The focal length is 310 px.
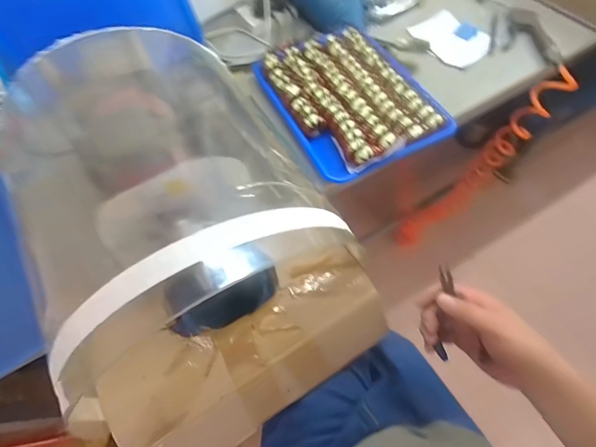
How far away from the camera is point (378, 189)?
1.051 m

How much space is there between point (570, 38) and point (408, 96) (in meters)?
0.460

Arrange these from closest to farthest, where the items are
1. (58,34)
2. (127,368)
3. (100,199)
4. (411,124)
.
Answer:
(100,199) → (127,368) → (411,124) → (58,34)

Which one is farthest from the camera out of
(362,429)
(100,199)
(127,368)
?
(362,429)

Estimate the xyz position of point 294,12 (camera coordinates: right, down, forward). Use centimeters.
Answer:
(-0.7, -44.6, 66.1)

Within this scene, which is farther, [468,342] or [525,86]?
[525,86]

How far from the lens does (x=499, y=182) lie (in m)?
1.256

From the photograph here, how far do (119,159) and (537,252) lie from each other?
78.31 inches

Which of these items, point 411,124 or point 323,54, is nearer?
point 411,124

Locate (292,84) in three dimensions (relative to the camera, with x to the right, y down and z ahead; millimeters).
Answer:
(-10, -241, 542)

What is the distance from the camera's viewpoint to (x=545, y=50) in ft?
1.945

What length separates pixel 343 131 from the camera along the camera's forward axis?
504mm

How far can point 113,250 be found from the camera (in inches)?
14.08

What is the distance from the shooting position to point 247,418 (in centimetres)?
39.5

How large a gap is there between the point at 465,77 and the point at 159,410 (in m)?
0.728

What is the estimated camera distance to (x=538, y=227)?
1.613 metres

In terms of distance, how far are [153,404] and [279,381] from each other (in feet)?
0.472

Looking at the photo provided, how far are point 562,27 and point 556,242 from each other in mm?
1271

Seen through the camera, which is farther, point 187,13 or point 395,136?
point 187,13

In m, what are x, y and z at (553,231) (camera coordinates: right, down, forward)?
(1.275, 0.040, 1.562)

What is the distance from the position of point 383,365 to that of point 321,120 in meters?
0.397

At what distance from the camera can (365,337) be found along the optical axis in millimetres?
421

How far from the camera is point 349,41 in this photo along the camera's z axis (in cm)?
59.2
